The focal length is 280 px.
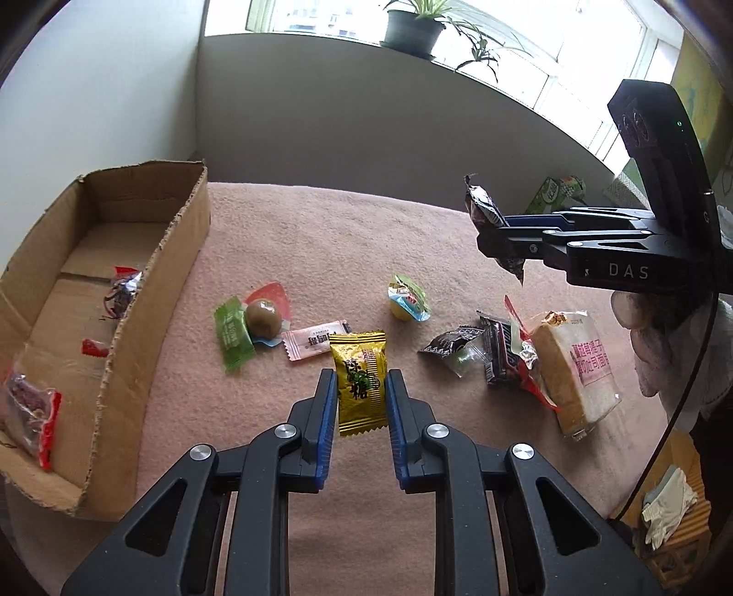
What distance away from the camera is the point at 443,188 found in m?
0.787

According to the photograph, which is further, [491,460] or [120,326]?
[120,326]

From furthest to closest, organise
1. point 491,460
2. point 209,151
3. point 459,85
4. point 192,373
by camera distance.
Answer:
1. point 209,151
2. point 459,85
3. point 192,373
4. point 491,460

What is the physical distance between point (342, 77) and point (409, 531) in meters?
0.756

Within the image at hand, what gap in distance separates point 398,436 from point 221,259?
198 millimetres

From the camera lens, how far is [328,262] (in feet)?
0.770

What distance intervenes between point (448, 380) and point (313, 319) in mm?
107

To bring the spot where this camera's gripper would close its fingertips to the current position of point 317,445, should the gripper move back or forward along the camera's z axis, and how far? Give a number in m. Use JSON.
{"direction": "back", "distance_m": 0.058}

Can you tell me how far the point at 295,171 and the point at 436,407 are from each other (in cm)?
69.8

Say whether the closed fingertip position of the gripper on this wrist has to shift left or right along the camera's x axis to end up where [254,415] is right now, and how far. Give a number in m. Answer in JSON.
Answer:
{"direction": "left", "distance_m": 0.061}

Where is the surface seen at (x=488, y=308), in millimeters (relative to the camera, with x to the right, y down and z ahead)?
(121, 4, 251)

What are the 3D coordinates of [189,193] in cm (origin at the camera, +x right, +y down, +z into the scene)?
(-15.1, -9.8, 20.1)

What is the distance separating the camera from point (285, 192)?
28.0 centimetres

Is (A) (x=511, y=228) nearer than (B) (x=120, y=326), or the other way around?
(B) (x=120, y=326)

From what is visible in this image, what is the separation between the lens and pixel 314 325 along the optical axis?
0.196 m

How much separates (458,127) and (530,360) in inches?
27.74

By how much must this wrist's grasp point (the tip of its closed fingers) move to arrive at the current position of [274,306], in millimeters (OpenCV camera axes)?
(-58, -33, 52)

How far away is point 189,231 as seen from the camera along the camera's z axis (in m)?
0.169

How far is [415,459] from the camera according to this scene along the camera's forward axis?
7.2 cm

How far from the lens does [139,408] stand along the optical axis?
11.3 centimetres

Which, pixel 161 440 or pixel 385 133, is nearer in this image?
pixel 161 440

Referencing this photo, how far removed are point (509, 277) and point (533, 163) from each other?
734mm

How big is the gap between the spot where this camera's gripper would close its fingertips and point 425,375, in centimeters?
7.7

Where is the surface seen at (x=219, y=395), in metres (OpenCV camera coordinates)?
(-0.085, 0.054, 0.147)

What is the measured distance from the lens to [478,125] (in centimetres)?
62.1

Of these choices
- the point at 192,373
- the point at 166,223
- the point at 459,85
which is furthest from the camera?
the point at 459,85

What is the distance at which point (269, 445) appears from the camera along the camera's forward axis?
0.071 meters
